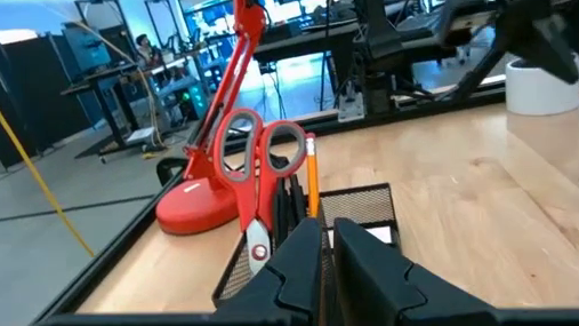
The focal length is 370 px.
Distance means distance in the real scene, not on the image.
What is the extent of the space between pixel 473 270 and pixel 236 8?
427 mm

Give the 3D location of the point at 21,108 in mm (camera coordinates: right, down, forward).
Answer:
(-3046, -621, 4146)

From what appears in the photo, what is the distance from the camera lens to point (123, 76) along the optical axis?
12.211 ft

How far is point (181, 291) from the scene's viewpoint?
38.0 cm

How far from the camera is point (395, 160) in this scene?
0.533 meters

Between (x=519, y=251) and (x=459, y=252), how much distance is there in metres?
0.047

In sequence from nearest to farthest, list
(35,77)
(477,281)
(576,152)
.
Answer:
(477,281), (576,152), (35,77)

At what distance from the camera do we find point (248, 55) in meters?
0.524

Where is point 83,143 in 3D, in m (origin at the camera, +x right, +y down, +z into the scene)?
(-2.591, -0.244, 4.623)

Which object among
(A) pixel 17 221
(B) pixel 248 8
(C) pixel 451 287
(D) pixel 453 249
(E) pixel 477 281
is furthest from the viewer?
(A) pixel 17 221

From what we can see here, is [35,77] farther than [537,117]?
Yes

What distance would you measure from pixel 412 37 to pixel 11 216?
11.983 feet

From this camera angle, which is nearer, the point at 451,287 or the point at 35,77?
the point at 451,287

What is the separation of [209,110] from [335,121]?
0.273 metres

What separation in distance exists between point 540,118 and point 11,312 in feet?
7.699

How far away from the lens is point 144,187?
3008 mm

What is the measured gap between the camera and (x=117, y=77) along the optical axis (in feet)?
12.151

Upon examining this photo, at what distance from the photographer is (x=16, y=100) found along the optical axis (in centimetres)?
411.8

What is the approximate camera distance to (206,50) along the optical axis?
435.5cm

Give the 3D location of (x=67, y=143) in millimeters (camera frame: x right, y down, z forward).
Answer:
(-2817, -246, 4659)

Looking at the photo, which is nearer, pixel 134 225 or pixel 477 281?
pixel 477 281

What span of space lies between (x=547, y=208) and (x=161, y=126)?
159.17 inches

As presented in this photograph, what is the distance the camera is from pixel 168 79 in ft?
14.010
